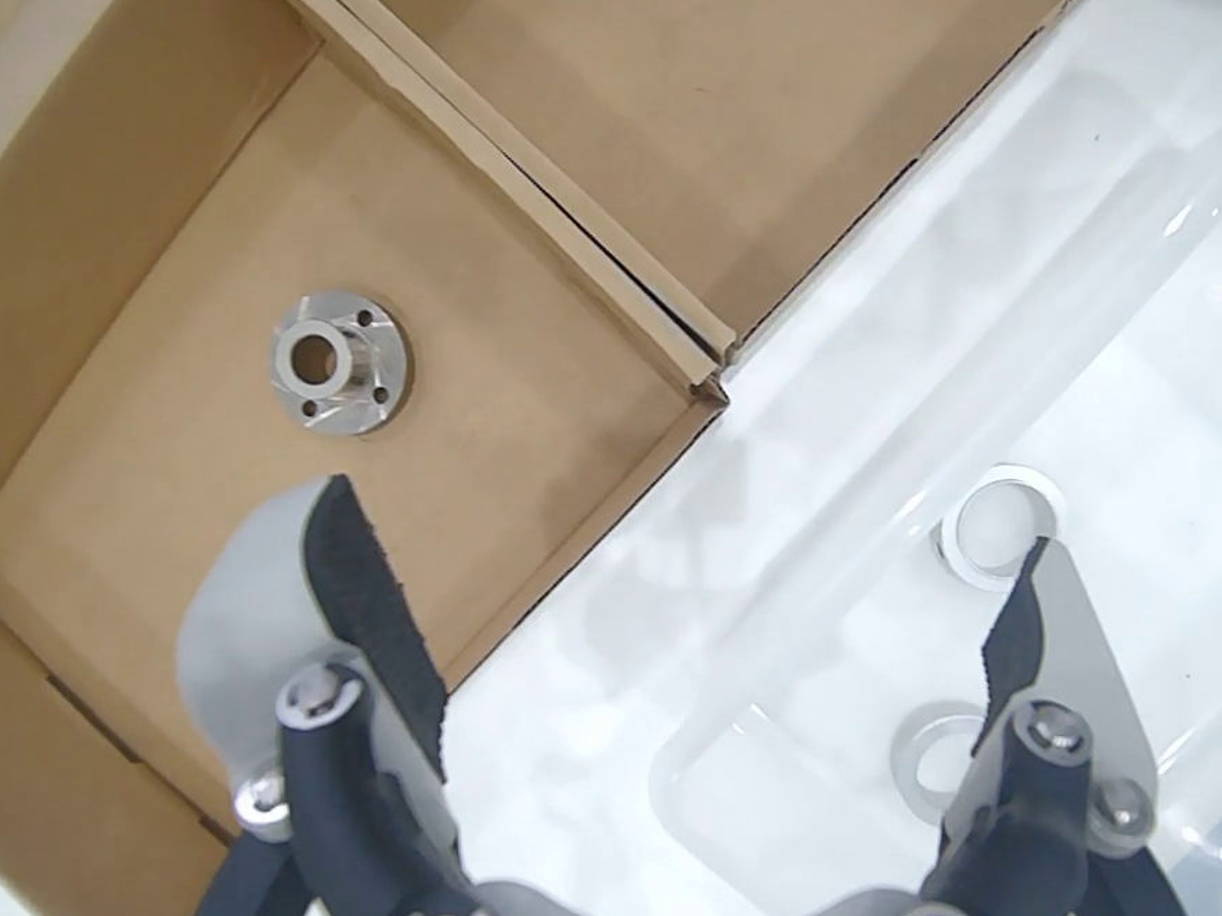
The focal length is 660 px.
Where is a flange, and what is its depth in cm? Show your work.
Position in the image: (335, 361)
Edges: (341, 291), (341, 435)
Size in pixels = 435 - 291 = 144 px
Real size: about 5.5 cm
Distance from the camera = focal length * real size / size in pixels = 660 * 5.5 / 144 = 25.2 cm
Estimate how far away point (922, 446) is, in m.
0.256
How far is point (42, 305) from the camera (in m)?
0.239
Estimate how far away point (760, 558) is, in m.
0.264
